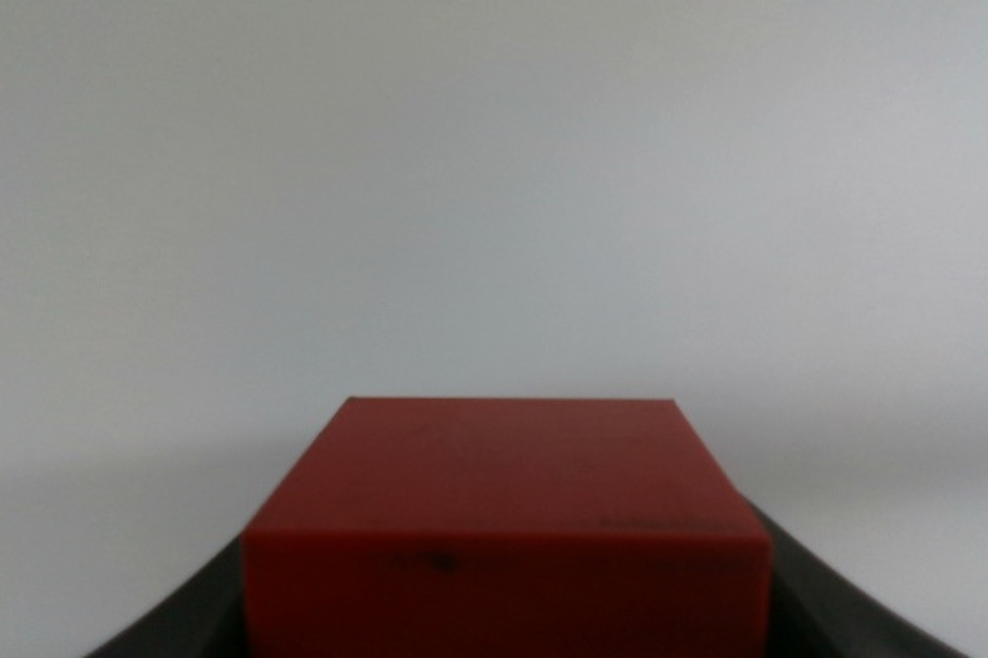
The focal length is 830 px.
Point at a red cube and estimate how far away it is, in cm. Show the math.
Position in the image: (480, 527)
Edges: (247, 528), (762, 528)
Size in pixels = 762 - 247 = 515 px
Physical size ≈ 5.8 cm
Depth = focal length × physical size / size in pixels = 830 × 5.8 / 515 = 9.3 cm
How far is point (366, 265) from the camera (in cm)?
23.2
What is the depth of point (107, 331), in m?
0.24
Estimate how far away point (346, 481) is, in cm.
10.1
